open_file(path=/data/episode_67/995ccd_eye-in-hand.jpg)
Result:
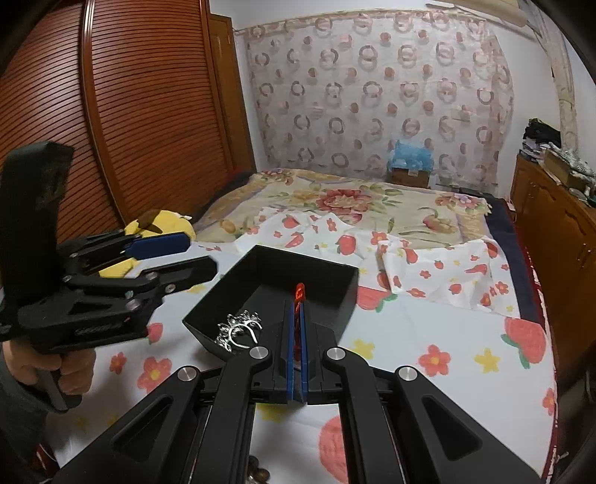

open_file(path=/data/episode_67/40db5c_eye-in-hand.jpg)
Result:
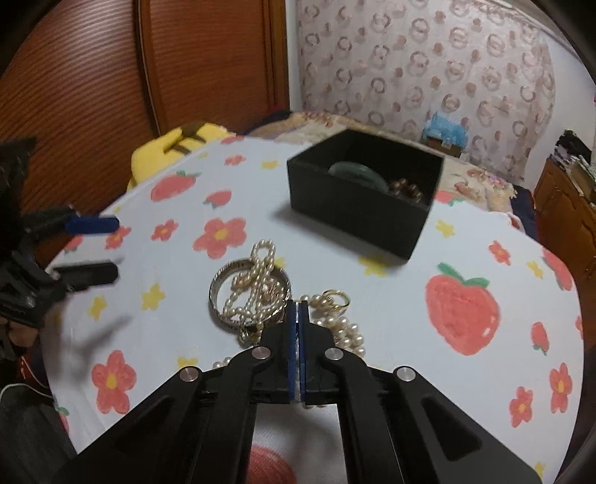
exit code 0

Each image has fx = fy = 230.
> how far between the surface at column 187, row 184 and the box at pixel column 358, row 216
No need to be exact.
~245 mm.
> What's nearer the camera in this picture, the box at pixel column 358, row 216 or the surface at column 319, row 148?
The box at pixel column 358, row 216.
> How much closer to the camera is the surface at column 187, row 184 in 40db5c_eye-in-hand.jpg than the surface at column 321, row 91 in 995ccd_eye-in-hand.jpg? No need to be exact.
1304 mm.
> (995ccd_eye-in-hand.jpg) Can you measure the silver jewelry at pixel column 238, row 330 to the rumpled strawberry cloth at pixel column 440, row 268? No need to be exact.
~618 mm.
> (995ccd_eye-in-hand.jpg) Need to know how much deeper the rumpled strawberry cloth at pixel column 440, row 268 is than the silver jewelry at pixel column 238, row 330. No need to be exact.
~365 mm.
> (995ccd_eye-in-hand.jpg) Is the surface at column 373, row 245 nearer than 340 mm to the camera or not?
No.
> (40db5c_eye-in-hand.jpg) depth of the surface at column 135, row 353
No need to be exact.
~133 mm.
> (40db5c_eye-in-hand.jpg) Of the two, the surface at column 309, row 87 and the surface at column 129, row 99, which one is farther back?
The surface at column 309, row 87.
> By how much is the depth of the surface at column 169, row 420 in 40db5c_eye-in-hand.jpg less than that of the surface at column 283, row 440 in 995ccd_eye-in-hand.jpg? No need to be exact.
101 mm.
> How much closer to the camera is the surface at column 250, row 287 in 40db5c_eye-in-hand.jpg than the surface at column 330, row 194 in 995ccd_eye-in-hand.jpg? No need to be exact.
984 mm.
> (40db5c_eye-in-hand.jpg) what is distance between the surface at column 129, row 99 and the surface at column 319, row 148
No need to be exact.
~845 mm.
